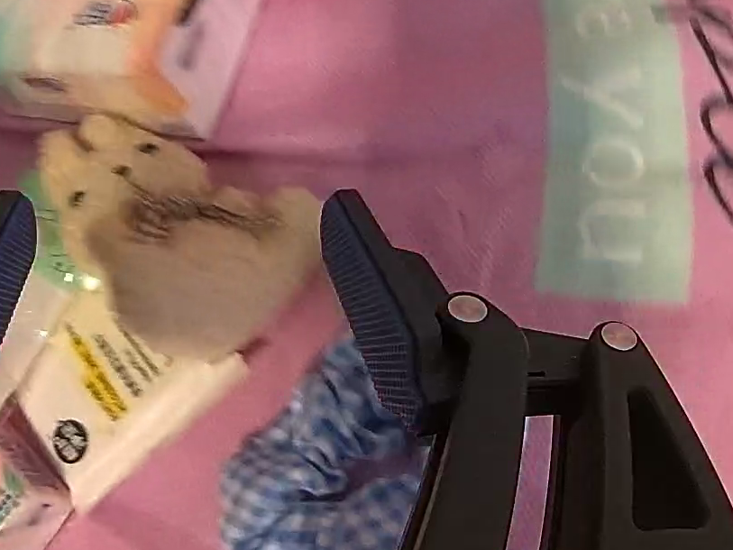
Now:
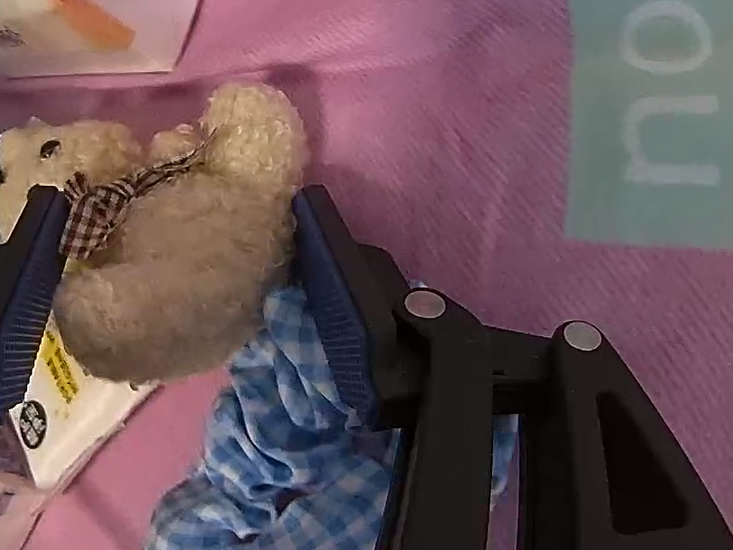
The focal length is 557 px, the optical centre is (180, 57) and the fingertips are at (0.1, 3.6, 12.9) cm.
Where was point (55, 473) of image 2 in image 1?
[95, 486]
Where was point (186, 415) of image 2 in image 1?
[229, 429]
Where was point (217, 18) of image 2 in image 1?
[253, 98]
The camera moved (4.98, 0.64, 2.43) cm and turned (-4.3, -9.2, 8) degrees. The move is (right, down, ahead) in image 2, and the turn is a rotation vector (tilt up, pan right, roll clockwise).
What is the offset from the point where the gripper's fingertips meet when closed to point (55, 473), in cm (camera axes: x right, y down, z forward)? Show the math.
Same point in image 1: (95, 486)
Lens distortion: too large to triangulate
Depth ≈ 12.4 cm
Right of the camera ≈ -3.6 cm
Down from the camera ≈ 12.0 cm
Offset = (right, down, depth) - fingertips = (-3.6, 12.0, 12.4) - (0.1, 3.6, 12.9) = (-3.7, 8.4, -0.5) cm
Between the fingers? no
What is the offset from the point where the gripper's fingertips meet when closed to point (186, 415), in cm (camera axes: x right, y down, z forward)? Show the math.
Same point in image 1: (229, 429)
Lens distortion: too large to triangulate
Depth ≈ 11.7 cm
Right of the camera ≈ 0.1 cm
Down from the camera ≈ 8.8 cm
Offset = (right, down, depth) - fingertips = (0.1, 8.8, 11.7) - (0.1, 3.6, 12.9) = (0.0, 5.2, -1.2) cm
Between the fingers? no
